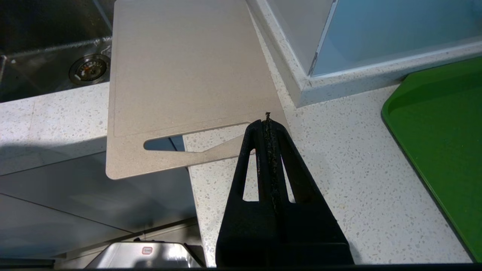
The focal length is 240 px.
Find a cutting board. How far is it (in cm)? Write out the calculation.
Pixel: (180, 72)
Edges: (109, 89), (276, 89)
Size in the image = 276 − 109 = 167 px
Real size ≈ 25.0 cm
Distance from the camera = focal length × real size ÷ size in the image = 240 × 25.0 ÷ 167 = 35.9 cm
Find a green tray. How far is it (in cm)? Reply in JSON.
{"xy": [440, 139], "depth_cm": 33.0}
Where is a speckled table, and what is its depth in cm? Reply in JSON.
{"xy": [339, 180], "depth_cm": 30.1}
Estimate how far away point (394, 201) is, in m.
0.288
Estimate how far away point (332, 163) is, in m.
0.313
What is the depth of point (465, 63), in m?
0.357
